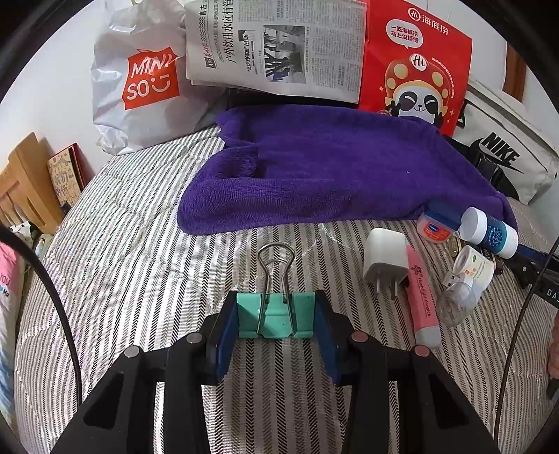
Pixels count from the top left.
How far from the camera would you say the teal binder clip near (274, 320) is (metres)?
0.107 metres
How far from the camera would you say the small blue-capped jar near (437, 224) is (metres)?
0.136 metres
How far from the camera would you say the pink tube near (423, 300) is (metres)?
0.109 metres
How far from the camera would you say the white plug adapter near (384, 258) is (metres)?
0.116 metres
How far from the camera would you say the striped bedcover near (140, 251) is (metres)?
0.150 metres
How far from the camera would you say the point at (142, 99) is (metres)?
0.197 metres
